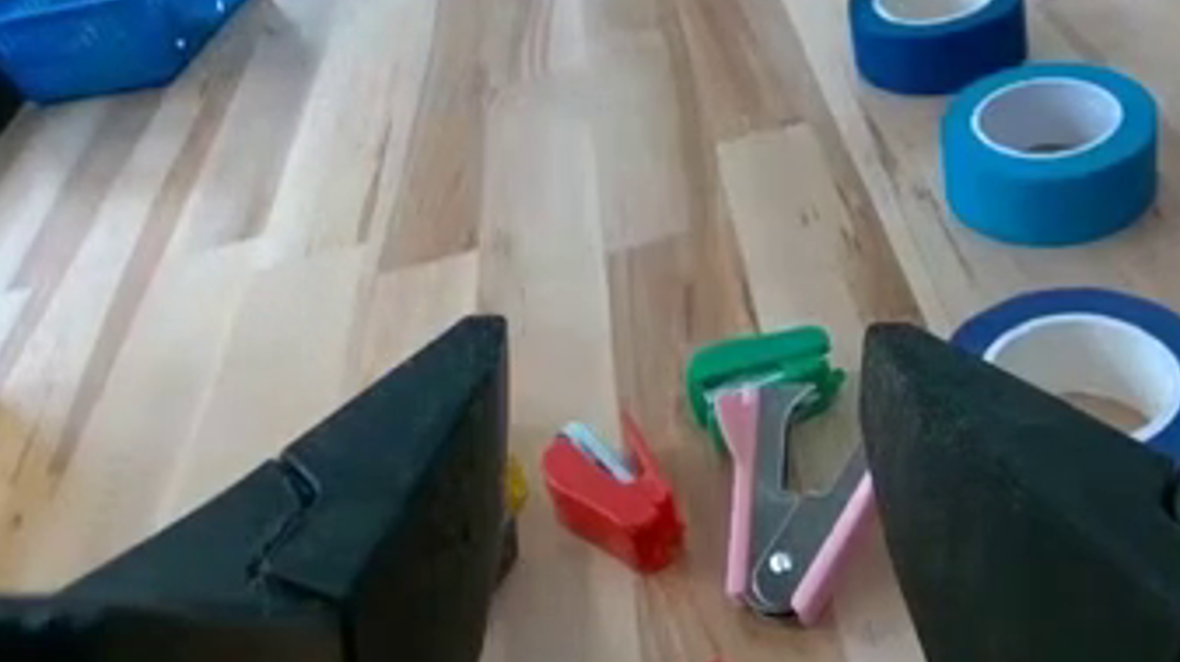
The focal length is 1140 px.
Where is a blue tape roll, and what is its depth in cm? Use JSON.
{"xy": [1090, 341], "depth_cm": 26.6}
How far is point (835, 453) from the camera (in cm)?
28.3
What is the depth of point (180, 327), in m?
0.408
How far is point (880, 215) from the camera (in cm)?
35.9
